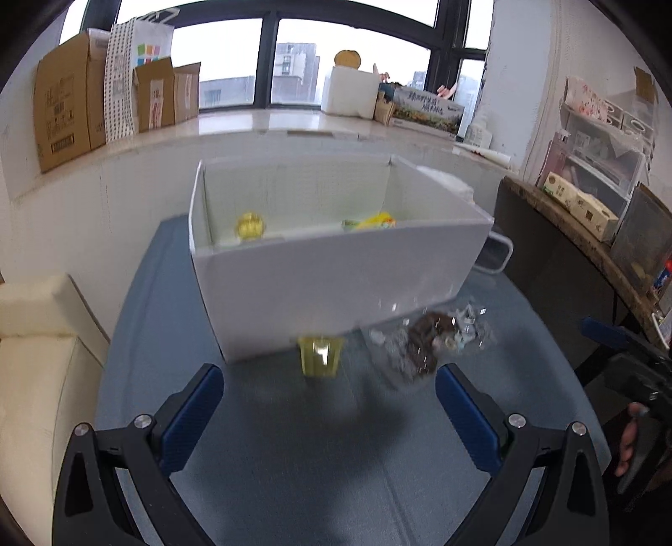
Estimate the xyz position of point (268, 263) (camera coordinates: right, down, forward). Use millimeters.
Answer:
(-39, -17, 156)

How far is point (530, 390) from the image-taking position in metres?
0.216

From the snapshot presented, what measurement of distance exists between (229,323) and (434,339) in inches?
7.77

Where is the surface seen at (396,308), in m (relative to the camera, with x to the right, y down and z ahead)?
(0.068, 0.019, 0.262)

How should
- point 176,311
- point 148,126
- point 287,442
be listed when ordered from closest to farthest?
point 287,442 < point 176,311 < point 148,126

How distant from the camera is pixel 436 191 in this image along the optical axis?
0.301m

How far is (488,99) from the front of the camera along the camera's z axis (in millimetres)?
585

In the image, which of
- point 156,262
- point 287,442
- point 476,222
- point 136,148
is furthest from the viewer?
point 136,148

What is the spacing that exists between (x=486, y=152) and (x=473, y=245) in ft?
2.082

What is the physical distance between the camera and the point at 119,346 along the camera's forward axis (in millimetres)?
198

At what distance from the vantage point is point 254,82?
68.6 cm

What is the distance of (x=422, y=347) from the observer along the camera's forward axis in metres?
0.242

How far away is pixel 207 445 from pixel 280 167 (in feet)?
1.044

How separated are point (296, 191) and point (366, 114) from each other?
614 millimetres

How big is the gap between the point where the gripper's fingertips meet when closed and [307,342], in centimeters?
7.8

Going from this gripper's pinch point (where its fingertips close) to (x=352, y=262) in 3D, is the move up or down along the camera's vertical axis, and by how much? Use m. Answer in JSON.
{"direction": "up", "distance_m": 0.055}

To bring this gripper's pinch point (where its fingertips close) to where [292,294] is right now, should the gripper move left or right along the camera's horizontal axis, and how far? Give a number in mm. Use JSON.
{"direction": "left", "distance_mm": 27}

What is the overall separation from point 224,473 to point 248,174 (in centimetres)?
32.2

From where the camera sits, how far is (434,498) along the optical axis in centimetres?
14.1

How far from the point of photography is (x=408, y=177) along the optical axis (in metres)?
0.342

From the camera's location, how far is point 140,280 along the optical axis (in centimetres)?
26.8

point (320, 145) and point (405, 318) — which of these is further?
point (320, 145)

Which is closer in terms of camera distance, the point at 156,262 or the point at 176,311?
the point at 176,311

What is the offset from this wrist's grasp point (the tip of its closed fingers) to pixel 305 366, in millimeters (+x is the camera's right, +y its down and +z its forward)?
(-21, 28, 74)

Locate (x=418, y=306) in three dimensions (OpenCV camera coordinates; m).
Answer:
(0.099, 0.018, 0.282)

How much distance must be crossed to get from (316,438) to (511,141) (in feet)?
3.002
